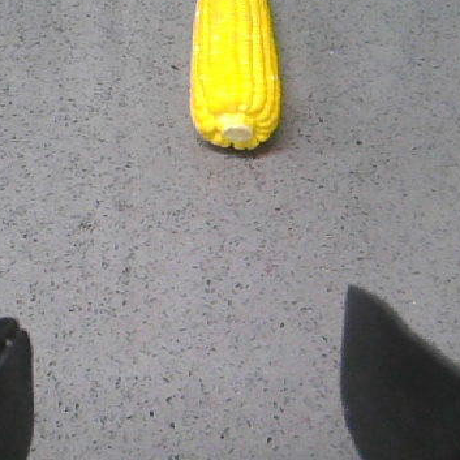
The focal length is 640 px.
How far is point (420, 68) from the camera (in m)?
0.425
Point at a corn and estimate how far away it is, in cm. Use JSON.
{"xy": [236, 85], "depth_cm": 34.9}
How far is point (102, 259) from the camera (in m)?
0.326
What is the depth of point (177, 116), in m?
0.390
